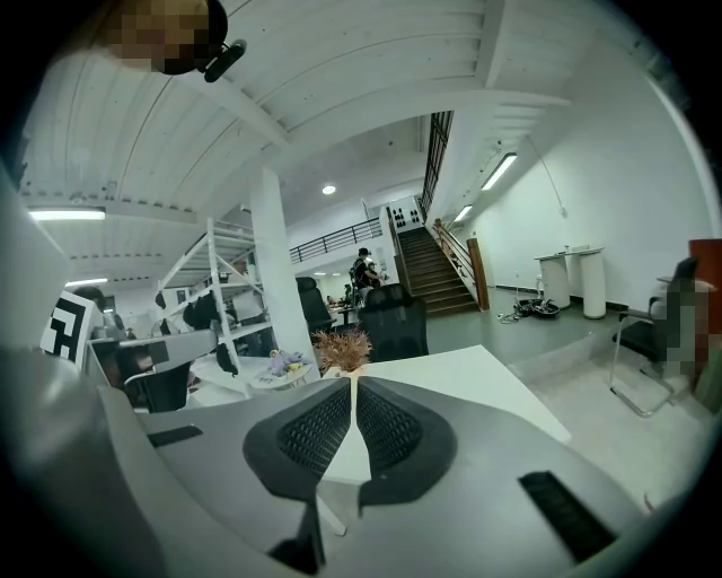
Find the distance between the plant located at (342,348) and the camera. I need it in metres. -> 0.622
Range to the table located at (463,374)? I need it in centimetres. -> 54.7
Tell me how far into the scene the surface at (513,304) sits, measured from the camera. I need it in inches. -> 90.8
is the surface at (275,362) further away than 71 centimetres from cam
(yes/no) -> Yes
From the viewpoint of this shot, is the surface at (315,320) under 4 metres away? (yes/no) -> Yes
